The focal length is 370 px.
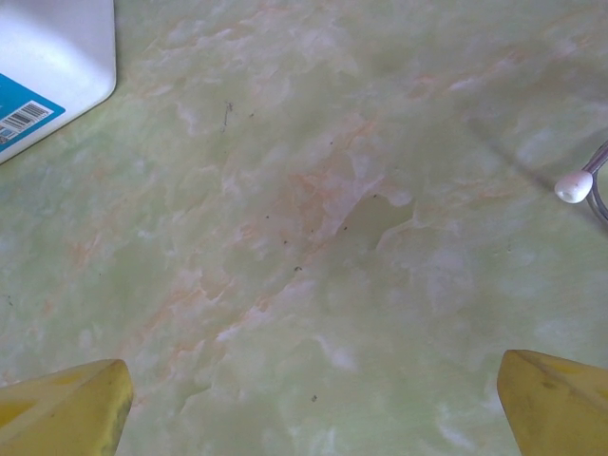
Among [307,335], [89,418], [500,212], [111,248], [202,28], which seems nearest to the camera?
[89,418]

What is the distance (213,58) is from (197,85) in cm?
2.6

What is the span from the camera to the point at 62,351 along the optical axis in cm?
27.9

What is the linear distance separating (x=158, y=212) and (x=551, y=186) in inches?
9.99

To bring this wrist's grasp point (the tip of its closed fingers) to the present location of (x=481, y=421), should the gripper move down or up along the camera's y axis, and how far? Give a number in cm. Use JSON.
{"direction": "down", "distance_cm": 5.1}

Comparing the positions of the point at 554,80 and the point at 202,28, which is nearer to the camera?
the point at 554,80

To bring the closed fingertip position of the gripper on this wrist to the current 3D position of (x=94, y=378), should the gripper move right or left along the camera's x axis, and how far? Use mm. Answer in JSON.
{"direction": "left", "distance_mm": 48}

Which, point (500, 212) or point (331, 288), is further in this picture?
point (331, 288)

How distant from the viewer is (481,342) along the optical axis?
175 millimetres

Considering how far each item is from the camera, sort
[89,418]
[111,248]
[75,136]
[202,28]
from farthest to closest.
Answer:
[75,136] > [202,28] > [111,248] > [89,418]

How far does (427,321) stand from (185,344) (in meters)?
0.15

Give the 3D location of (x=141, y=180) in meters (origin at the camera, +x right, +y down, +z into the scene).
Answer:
(-0.134, -0.038, 0.297)

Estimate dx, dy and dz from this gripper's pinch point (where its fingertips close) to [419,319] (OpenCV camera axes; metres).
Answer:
(0.056, 0.010, 0.095)

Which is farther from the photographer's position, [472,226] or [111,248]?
[111,248]

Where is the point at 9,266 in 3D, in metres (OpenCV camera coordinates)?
(-0.272, 0.035, 0.334)

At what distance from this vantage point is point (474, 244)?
0.19m

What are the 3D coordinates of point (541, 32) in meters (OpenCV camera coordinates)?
(0.131, -0.109, 0.204)

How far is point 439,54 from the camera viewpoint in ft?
0.74

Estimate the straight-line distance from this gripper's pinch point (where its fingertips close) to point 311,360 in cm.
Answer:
11.7

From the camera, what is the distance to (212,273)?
0.805ft

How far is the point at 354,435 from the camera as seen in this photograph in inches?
7.28

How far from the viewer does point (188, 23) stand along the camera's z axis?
33.0 cm

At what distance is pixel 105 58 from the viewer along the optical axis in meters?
0.33

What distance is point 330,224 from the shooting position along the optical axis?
222 millimetres

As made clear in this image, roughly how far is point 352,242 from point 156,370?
15.4 cm

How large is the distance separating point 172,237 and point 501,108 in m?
0.23

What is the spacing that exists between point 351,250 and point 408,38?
0.469ft
